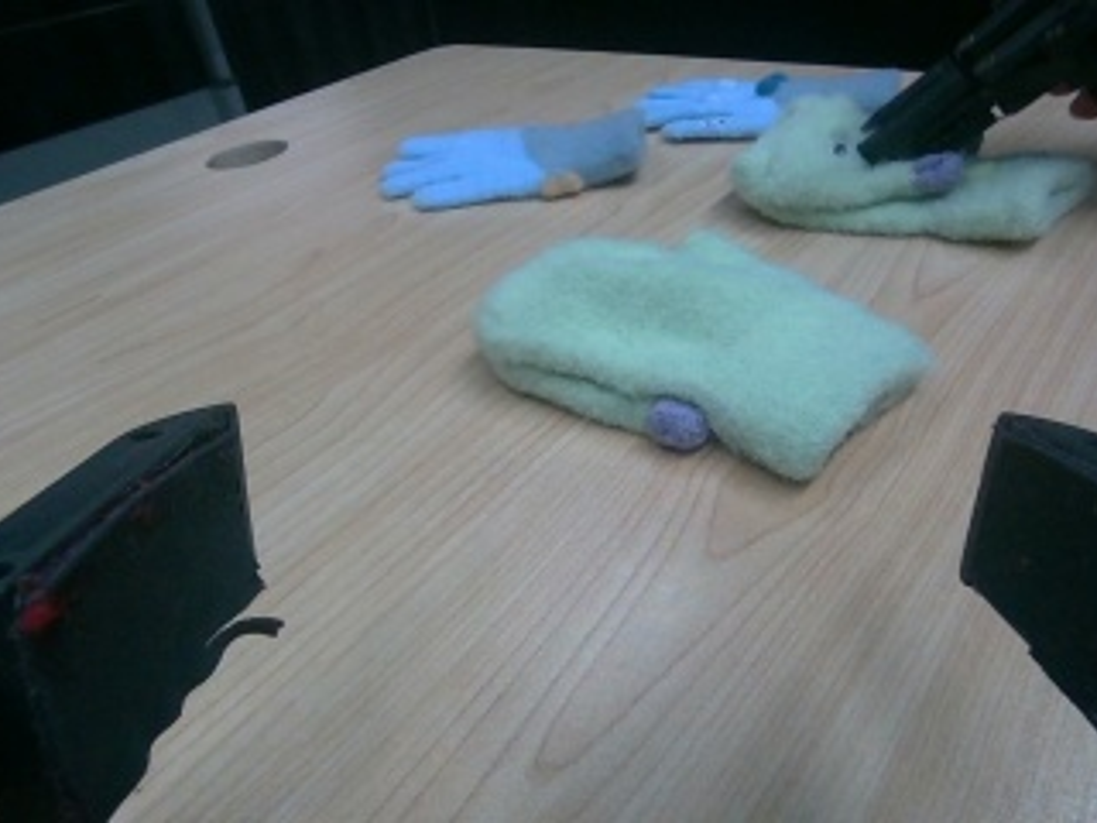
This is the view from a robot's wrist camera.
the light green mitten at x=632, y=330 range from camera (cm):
20.3
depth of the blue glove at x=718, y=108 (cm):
38.1
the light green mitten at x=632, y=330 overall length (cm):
10.9
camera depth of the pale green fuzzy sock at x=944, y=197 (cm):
26.5
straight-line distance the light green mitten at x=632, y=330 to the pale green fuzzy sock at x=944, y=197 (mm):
145
